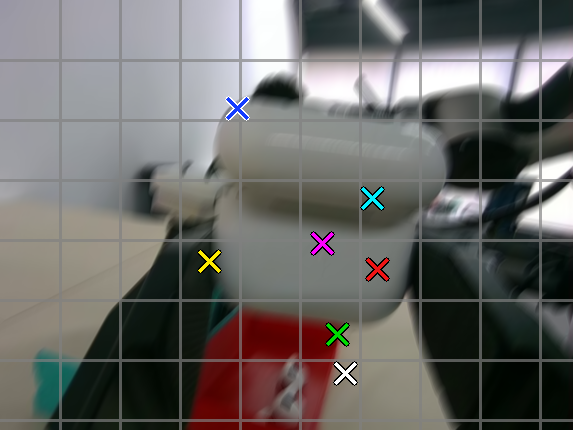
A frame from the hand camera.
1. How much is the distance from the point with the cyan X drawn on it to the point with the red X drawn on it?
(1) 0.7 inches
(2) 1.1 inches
1
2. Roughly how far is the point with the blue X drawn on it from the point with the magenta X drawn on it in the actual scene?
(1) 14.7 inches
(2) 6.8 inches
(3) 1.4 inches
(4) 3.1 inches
3
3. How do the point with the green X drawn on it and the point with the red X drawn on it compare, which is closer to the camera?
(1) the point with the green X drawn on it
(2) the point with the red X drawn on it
2
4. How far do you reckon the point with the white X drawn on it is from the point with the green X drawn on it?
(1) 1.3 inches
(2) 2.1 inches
1
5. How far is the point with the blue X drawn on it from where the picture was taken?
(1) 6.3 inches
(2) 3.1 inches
2
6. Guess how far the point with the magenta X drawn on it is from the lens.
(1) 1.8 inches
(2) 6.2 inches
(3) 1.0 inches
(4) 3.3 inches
4
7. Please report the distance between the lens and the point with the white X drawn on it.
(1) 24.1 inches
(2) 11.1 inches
2
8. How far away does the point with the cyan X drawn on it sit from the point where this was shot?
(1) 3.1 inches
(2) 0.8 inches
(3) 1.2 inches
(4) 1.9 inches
1
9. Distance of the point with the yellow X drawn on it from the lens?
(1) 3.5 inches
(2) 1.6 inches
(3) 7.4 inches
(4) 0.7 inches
1
